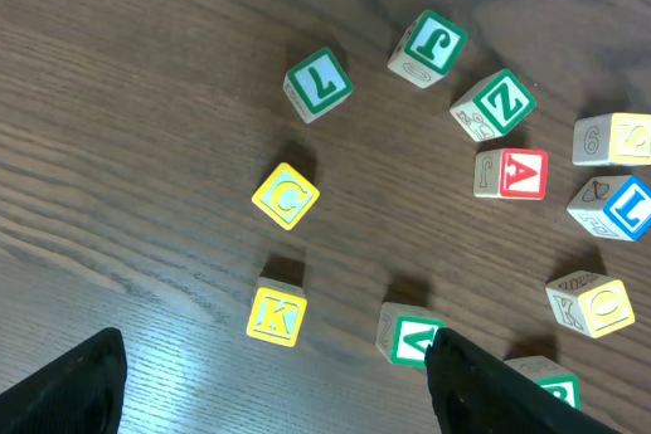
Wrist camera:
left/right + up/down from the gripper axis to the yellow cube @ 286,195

It's 0.3 inches to the right and 1.1 inches down in the gripper's frame.

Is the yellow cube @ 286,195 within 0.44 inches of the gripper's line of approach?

No

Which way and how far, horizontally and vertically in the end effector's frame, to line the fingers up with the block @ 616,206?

The in-plane displacement from the gripper axis to the block @ 616,206 amounts to 8.3 inches to the right and 1.4 inches down.

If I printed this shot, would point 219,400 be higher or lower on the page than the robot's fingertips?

In the shot, point 219,400 appears lower than the robot's fingertips.

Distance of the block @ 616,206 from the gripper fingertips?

I'd put it at 10.4 inches.

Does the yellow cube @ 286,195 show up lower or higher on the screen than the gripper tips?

In the photo, the yellow cube @ 286,195 appears higher than the gripper tips.

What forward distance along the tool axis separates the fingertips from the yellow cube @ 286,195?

Close to 5.8 inches.

